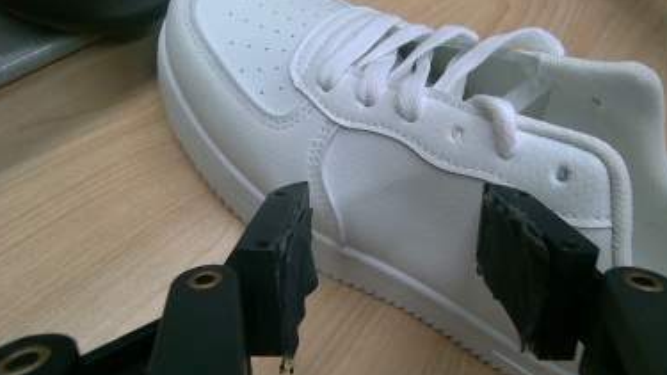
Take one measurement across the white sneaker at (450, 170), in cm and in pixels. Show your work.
Real size ~ 11.6 cm
Edges: (378, 295), (533, 29)
Apparent size = sqrt((533 - 378)**2 + (295 - 29)**2) = 308 px
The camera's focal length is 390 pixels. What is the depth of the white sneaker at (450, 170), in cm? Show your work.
Distance from the camera = focal length * real size / apparent size = 390 * 11.6 / 308 = 14.7 cm
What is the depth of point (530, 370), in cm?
15.4
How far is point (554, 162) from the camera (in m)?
0.095
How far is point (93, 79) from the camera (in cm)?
18.8
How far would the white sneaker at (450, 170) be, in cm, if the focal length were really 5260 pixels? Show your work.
Distance from the camera = focal length * real size / apparent size = 5260 * 11.6 / 308 = 198.1 cm
